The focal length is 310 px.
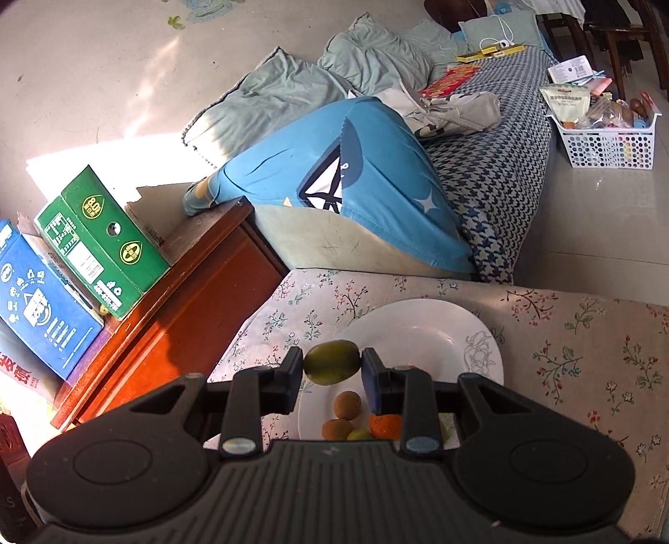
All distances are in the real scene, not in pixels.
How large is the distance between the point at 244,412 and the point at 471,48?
1.786 m

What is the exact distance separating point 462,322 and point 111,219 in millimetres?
441

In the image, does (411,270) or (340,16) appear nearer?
(411,270)

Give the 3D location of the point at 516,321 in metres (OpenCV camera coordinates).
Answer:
(0.171, 0.036, 0.249)

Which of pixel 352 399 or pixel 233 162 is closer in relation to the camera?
pixel 352 399

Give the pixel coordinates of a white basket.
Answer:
[606, 142]

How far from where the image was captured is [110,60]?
553mm

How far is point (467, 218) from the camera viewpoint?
362 mm

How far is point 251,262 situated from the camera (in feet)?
1.694

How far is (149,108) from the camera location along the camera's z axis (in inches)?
26.30

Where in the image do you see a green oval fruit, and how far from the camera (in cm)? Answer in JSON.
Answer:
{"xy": [332, 362], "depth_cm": 13.1}

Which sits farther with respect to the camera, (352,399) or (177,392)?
(352,399)

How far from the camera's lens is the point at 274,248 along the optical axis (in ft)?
1.791

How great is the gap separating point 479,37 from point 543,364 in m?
1.668

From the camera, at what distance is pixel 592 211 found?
65.8cm

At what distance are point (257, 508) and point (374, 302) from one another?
341 mm

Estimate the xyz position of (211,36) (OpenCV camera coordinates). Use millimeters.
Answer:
(-386, -800, 726)

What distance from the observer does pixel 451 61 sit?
111.2 cm

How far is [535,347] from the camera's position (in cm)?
22.2
